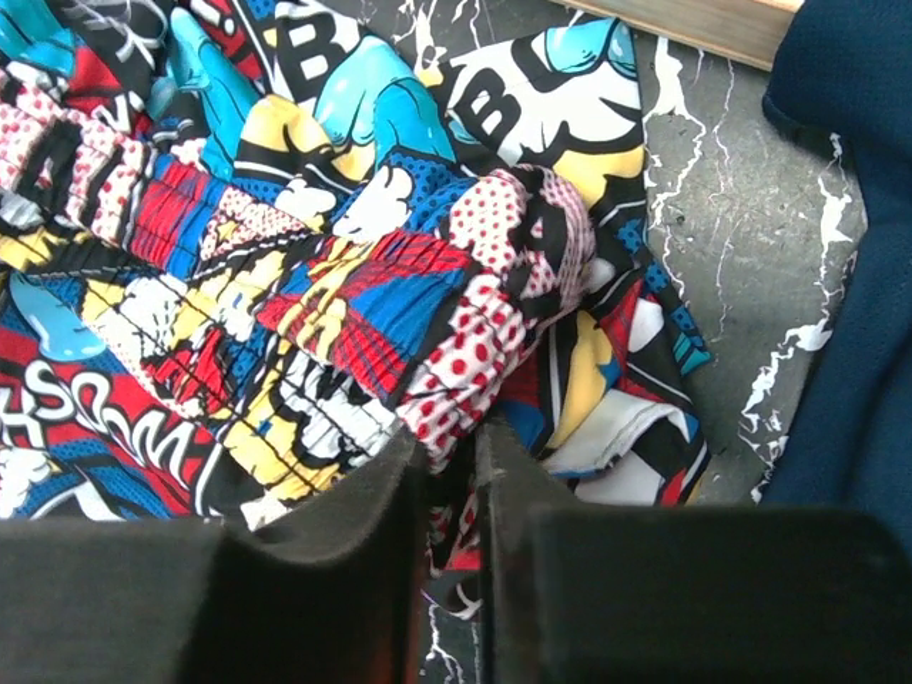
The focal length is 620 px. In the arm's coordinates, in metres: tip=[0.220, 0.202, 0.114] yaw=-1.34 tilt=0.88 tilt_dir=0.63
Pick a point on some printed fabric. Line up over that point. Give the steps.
Printed fabric: pixel (287, 252)
Going straight down, the gripper lands at: (573, 374)
Gap right in the image ≈ -0.064 m
Gap up in the image ≈ 0.044 m
Image right, in the arm's axes = (cos(yaw), sin(yaw)) = (cos(-1.34), sin(-1.34)) = (0.229, -0.973)
Image up, in the arm's axes = (-sin(yaw), cos(yaw)) = (0.973, 0.229)
Move = gap right × image right + gap up × image up = -0.064 × (0.229, -0.973) + 0.044 × (0.973, 0.229) = (0.028, 0.072) m
Goal = tip + move = (0.220, 0.202) + (0.028, 0.072) = (0.248, 0.274) m
Distance to move = √(0.028² + 0.072²) = 0.077 m
Lined up before moving (within 0.02 m)? 0.077 ≥ 0.02, so no
